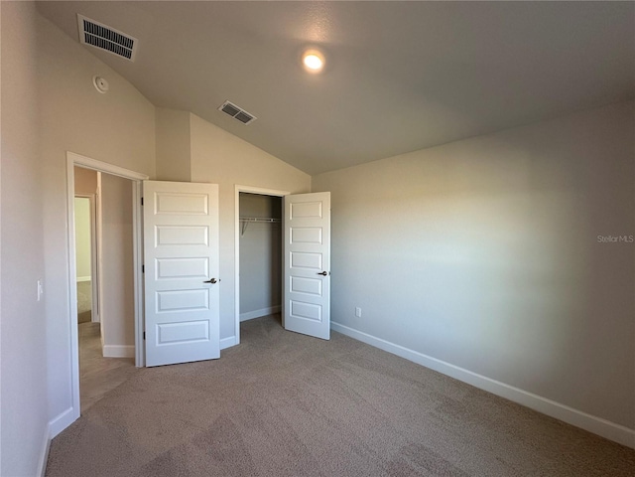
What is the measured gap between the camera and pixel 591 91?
185 cm

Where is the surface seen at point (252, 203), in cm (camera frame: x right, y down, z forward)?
(-114, -62, 466)

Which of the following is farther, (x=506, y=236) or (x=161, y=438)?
(x=506, y=236)

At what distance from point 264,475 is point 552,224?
2798 mm

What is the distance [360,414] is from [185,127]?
350 cm

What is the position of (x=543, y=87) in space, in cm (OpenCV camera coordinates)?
(159, -106, 187)

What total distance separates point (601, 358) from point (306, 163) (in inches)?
143

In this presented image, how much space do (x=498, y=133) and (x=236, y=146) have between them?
2962 mm

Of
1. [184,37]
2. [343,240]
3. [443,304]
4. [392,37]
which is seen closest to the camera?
[392,37]

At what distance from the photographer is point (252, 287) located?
4703mm

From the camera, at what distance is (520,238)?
2344mm

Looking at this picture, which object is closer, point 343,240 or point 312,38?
point 312,38

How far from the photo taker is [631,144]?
6.09 feet

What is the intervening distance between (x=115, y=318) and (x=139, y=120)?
7.60 ft

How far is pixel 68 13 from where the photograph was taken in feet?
6.26

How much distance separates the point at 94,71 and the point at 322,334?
376 centimetres

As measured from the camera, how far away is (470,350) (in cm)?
267

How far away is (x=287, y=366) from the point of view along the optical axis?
2994 mm

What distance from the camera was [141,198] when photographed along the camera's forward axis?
296 cm

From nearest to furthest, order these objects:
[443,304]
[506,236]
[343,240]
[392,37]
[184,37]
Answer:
[392,37], [184,37], [506,236], [443,304], [343,240]

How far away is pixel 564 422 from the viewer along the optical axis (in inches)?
83.9

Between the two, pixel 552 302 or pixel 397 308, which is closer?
pixel 552 302

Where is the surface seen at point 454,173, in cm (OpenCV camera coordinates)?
(141, -67, 274)
